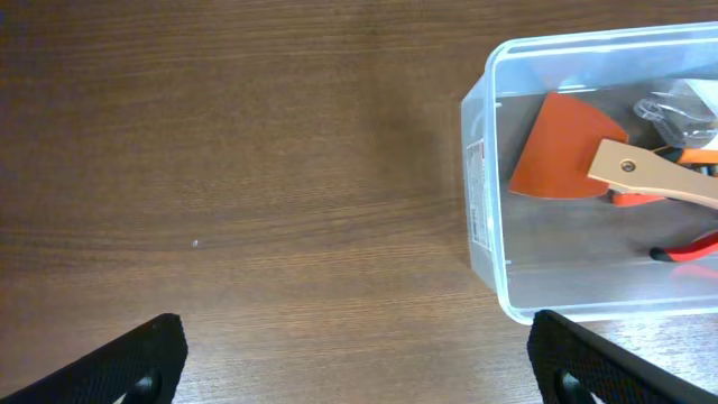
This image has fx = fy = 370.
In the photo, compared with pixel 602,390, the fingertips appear higher.
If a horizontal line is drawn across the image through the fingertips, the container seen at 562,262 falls above it.
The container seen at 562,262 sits 30.2 centimeters from the gripper's fingertips.
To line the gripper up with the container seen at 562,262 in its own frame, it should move 18.6 centimeters right and 12.3 centimeters down.
